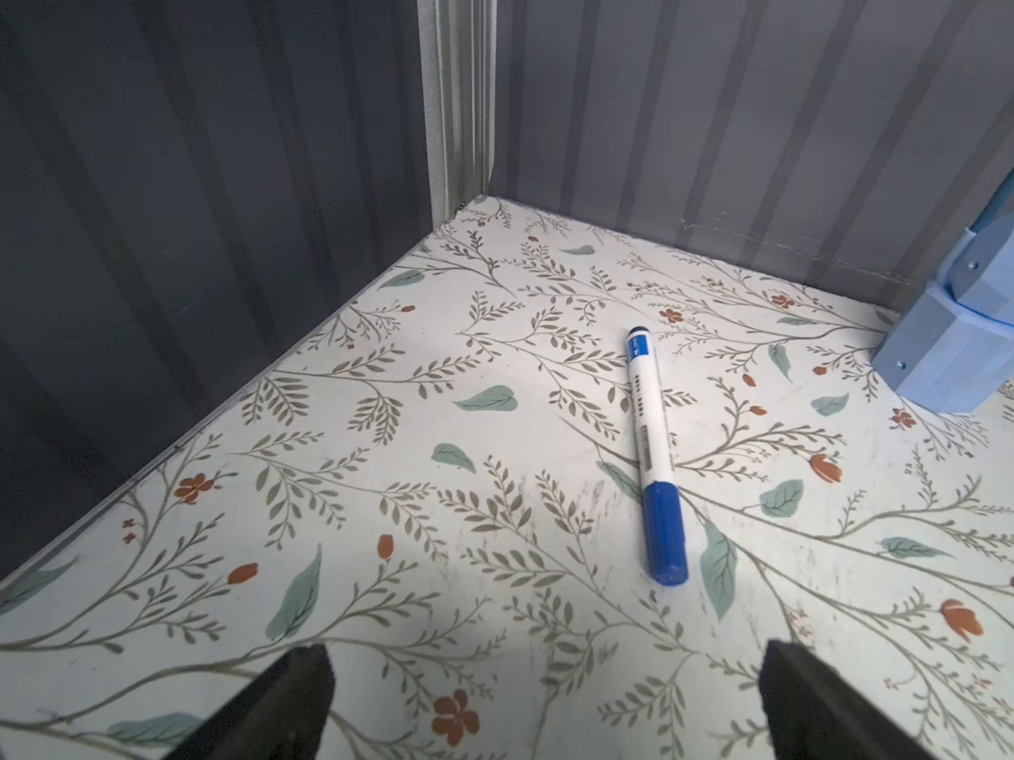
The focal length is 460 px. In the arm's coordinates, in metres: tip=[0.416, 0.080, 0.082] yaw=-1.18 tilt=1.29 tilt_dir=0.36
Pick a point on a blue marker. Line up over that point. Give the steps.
Blue marker: pixel (653, 453)
Where the gripper would land: (515, 753)
Offset right in the image ~ 0.058 m
Offset up in the image ~ 0.104 m
Image right, in the arm's axes = (cos(yaw), sin(yaw)) = (cos(-1.18), sin(-1.18)) = (0.381, -0.925)
Image up, in the arm's axes = (-sin(yaw), cos(yaw)) = (0.925, 0.381)
Move = offset right * image right + offset up * image up = 0.058 * (0.381, -0.925) + 0.104 * (0.925, 0.381) = (0.118, -0.014) m
Target = tip + move = (0.416, 0.080) + (0.118, -0.014) = (0.534, 0.066) m
Length of the move = sqrt(0.118**2 + (-0.014)**2) = 0.119 m
Lined up to begin with (within 0.02 m)? 0.119 >= 0.02, so no
